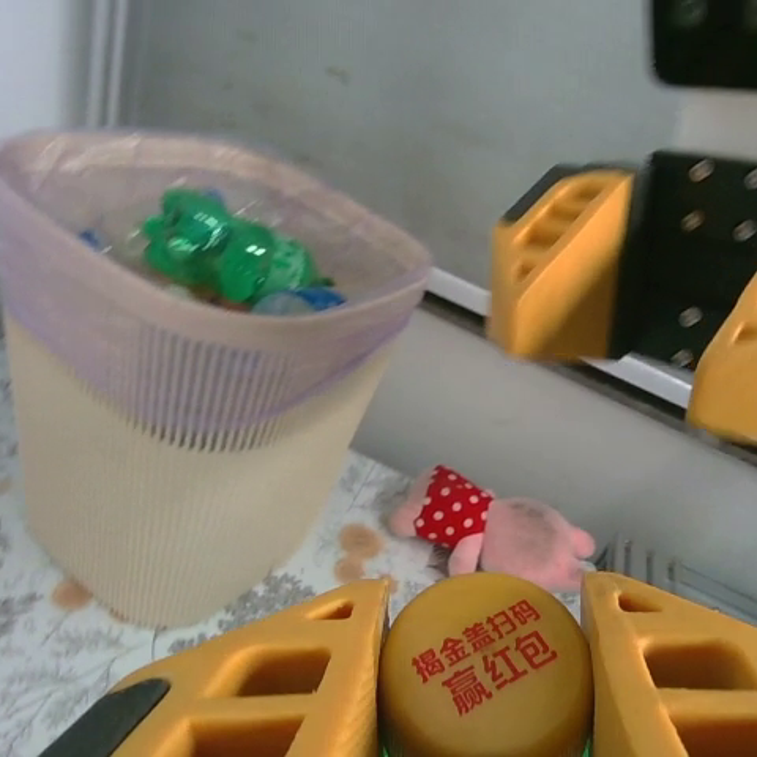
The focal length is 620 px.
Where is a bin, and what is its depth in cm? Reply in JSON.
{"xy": [182, 428], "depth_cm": 36.5}
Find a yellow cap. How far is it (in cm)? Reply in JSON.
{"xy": [483, 667], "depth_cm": 7.9}
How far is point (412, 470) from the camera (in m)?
0.885
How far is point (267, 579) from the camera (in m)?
0.546
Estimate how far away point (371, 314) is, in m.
0.395
